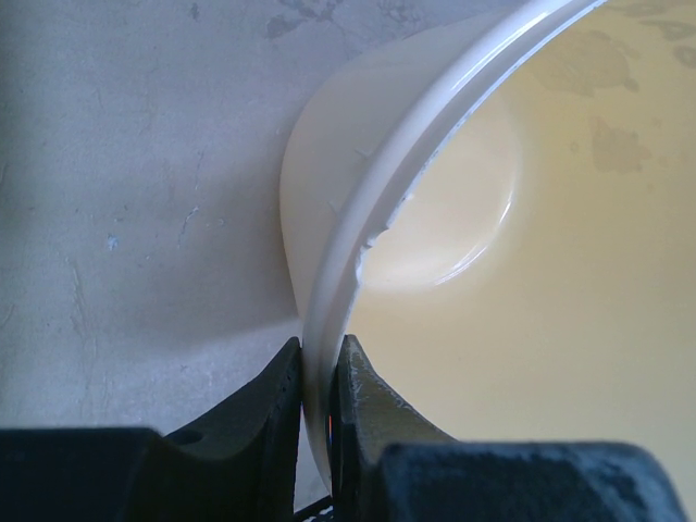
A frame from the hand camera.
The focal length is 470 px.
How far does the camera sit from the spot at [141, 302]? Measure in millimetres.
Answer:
287 mm.
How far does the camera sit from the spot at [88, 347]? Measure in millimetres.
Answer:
270 mm.
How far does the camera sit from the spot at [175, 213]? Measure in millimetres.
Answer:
298 mm.
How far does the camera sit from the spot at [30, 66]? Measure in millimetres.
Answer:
246 mm.
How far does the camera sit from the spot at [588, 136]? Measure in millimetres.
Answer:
236 mm.
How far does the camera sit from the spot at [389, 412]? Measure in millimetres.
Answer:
85 mm.
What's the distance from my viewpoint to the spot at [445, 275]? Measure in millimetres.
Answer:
271 mm.
